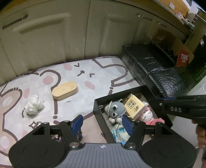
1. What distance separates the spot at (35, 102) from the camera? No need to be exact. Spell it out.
nine inches
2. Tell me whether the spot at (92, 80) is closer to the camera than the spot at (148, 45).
yes
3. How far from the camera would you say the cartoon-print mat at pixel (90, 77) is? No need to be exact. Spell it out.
fifteen inches
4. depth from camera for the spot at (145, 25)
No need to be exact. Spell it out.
fourteen inches
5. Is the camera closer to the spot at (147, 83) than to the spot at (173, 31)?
yes
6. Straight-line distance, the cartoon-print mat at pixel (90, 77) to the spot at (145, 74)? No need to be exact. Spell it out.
nine inches
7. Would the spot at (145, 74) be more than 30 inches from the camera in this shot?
no
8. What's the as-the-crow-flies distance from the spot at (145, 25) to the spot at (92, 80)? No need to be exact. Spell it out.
sixteen inches
